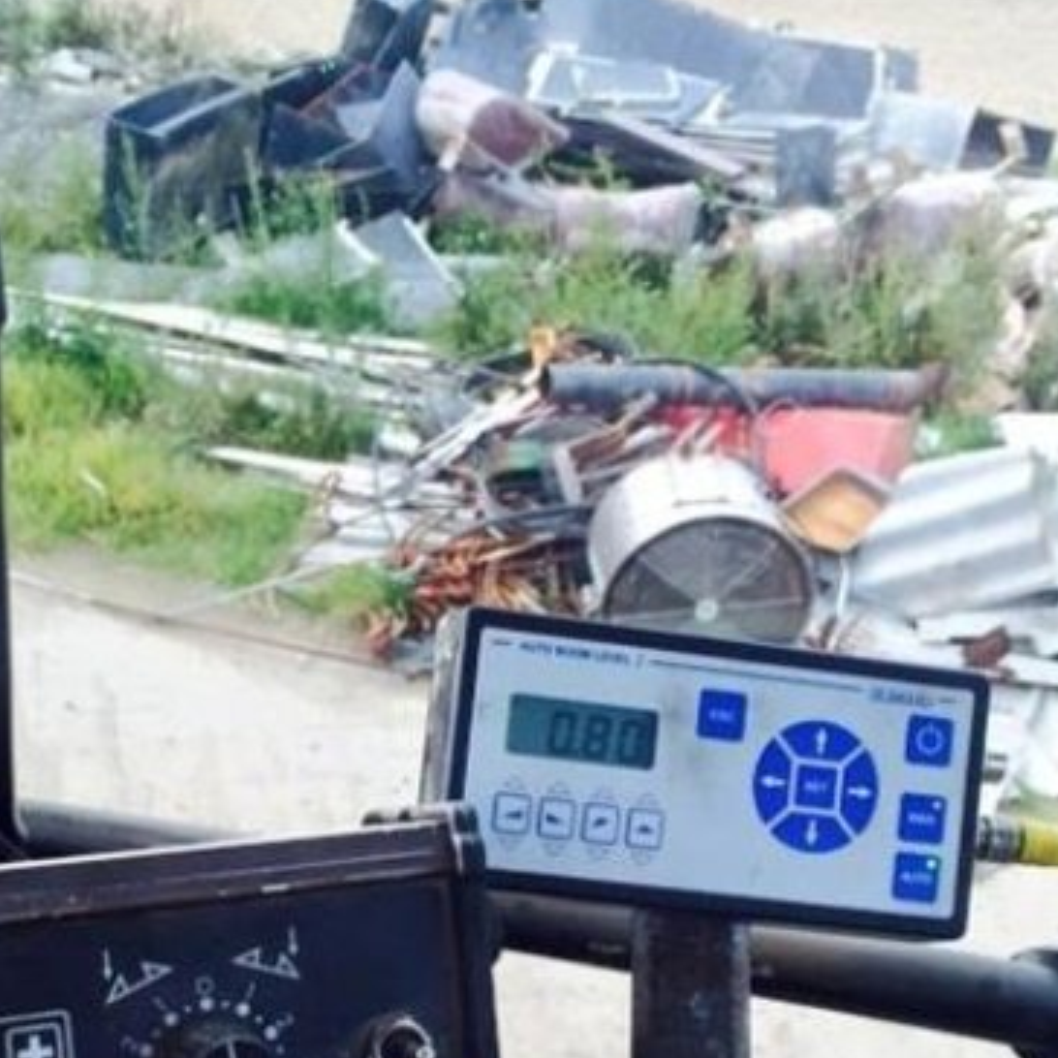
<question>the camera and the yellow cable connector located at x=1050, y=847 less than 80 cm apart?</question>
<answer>nope</answer>
